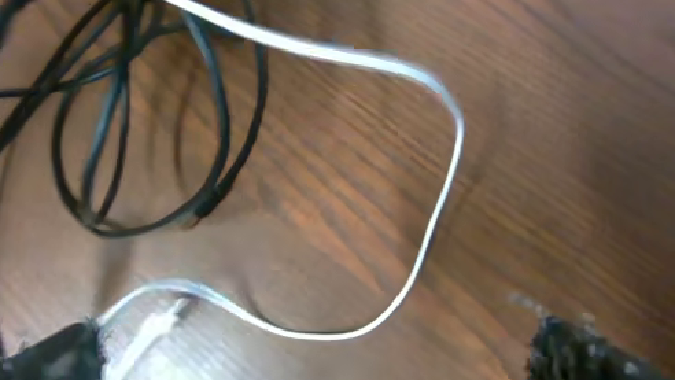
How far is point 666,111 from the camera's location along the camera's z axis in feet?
0.933

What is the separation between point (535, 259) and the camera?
0.265 meters

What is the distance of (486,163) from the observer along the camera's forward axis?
279mm

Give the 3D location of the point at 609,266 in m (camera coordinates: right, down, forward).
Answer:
(0.155, 0.044, 0.263)

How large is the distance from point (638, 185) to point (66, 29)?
390 mm

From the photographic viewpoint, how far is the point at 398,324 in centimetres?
25.7

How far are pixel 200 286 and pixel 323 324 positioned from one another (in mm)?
77

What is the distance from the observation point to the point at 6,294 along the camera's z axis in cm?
26.4

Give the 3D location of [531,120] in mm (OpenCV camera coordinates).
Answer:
(119, -43, 285)

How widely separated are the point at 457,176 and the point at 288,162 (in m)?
0.104

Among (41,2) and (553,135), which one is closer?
(553,135)

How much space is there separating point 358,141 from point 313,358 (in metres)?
0.134

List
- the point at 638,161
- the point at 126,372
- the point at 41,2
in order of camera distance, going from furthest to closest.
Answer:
the point at 41,2 > the point at 638,161 > the point at 126,372

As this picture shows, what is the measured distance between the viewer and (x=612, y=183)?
0.275m

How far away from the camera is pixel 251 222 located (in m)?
0.273

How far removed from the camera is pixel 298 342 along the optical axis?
0.838 feet

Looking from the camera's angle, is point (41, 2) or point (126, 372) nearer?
point (126, 372)

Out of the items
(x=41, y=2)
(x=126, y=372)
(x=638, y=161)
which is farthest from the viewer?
(x=41, y=2)

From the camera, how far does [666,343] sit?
25.3 cm

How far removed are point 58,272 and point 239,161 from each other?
0.135 meters

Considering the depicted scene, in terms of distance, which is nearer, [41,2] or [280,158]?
[280,158]

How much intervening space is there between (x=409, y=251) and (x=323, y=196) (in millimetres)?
62

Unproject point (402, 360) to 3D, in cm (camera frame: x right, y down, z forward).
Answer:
(3.7, 9.7, 25.3)
